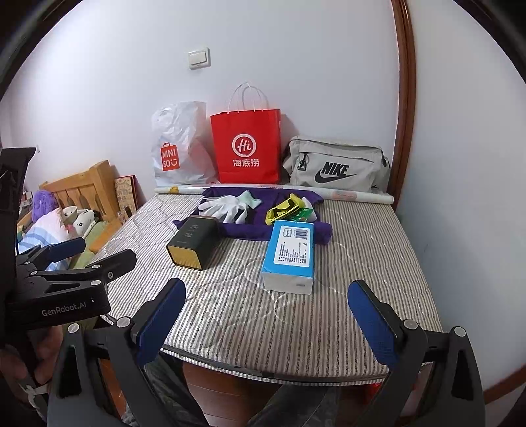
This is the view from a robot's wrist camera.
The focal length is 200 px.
Side to side, the width of the dark tin is about 9 cm.
